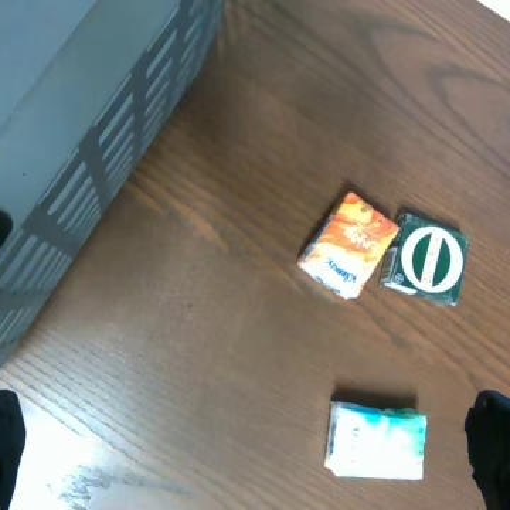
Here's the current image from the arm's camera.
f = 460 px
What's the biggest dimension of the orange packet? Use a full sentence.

End to end, the orange packet spans about 0.074 meters.

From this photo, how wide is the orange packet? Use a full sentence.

The orange packet measures 0.053 meters across.

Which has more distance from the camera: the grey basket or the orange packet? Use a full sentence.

Between the grey basket and the orange packet, the one that lies farther from the camera is the orange packet.

